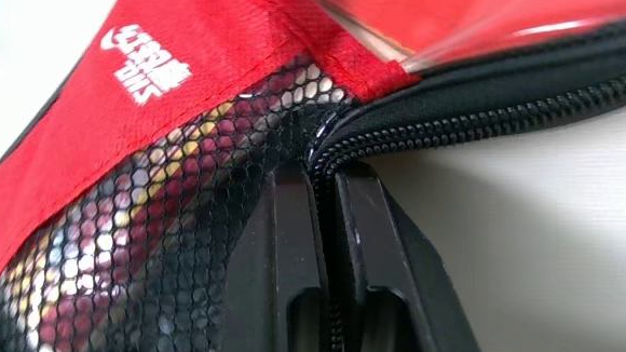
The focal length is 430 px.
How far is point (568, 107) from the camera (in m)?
0.074
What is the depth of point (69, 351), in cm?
10.0
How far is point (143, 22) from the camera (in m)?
0.121
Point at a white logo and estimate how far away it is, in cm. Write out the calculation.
Pixel: (149, 73)
Endpoints: (118, 79), (160, 44)
Size in pixels = sqrt((160 - 118)**2 + (79 - 44)**2) = 55 px
Real size ~ 1.5 cm
Depth = focal length * real size / size in pixels = 430 * 1.5 / 55 = 11.7 cm
